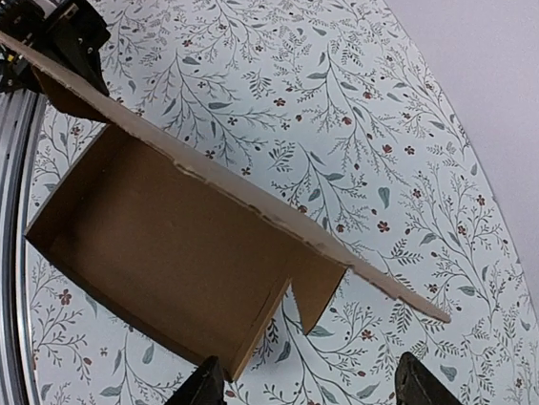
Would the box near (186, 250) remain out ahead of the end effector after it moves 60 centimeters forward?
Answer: no
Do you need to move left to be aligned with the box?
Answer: yes
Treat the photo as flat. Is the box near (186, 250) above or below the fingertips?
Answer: above
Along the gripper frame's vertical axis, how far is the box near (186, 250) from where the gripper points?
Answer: down: 10.8 centimeters
